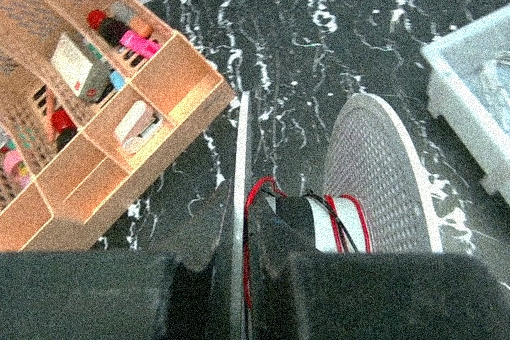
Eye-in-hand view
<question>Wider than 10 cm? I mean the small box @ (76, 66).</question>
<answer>no</answer>
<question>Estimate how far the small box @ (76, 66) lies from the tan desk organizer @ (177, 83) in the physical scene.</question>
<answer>I'd say 17.5 cm.</answer>
